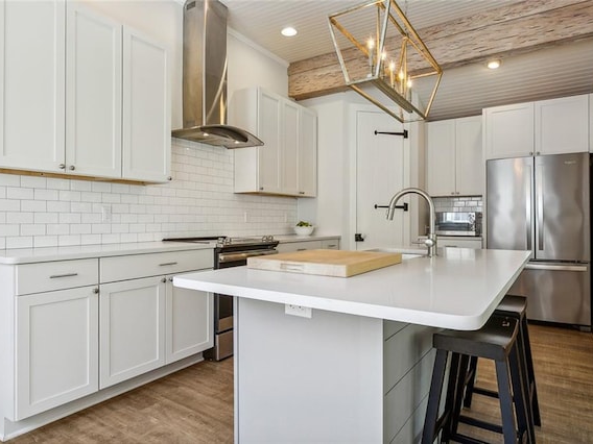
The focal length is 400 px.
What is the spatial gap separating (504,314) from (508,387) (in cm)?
54

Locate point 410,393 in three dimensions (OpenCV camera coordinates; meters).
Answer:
(0.45, 0.67, 1.59)

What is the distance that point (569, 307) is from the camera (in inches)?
163

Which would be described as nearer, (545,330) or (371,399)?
(371,399)

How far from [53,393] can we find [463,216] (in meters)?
5.24

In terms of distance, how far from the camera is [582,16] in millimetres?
3347

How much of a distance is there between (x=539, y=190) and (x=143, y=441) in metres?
4.23

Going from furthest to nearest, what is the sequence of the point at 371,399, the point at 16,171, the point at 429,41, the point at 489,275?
the point at 429,41 > the point at 16,171 > the point at 489,275 > the point at 371,399

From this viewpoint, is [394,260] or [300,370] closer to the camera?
[300,370]

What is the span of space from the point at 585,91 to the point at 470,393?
14.5ft

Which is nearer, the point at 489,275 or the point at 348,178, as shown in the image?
the point at 489,275

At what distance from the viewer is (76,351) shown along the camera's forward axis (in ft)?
7.16

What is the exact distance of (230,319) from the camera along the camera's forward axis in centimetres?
325

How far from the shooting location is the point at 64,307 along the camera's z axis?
2.13 m

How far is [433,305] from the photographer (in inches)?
39.0

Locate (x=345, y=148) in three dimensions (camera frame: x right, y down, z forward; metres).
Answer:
(0.58, -0.88, 4.85)

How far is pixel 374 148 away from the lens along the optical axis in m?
4.92

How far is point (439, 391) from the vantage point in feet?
5.16

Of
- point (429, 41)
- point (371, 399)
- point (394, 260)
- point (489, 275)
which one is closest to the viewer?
point (371, 399)

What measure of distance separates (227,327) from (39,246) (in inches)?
57.2

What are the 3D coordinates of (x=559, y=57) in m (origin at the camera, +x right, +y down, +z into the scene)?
(2.72, -1.71, 4.25)

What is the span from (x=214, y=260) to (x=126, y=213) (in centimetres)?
76

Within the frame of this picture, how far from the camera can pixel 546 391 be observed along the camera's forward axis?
2.65m
